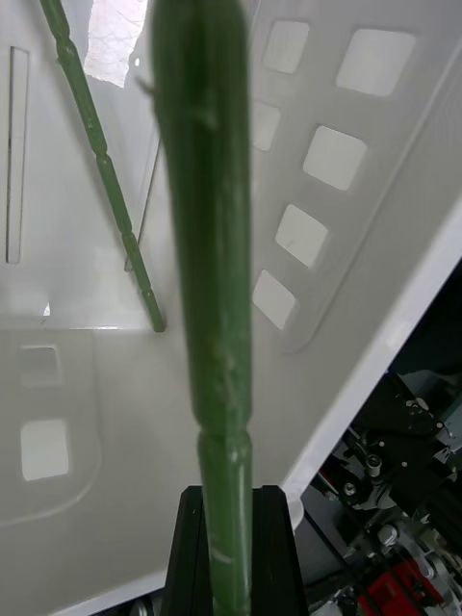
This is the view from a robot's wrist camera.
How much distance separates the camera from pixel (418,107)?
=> About 9.0 centimetres.
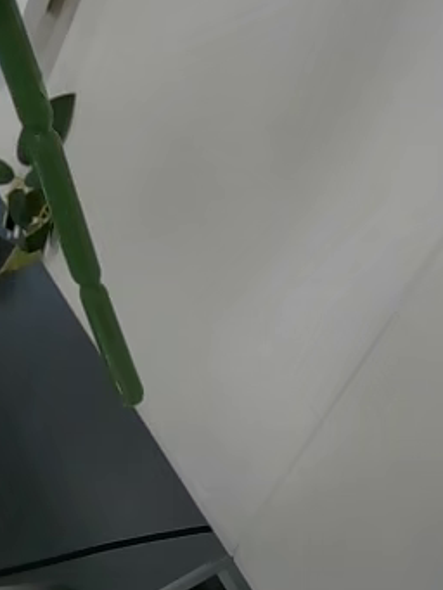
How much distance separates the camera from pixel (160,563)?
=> About 168.6 centimetres.
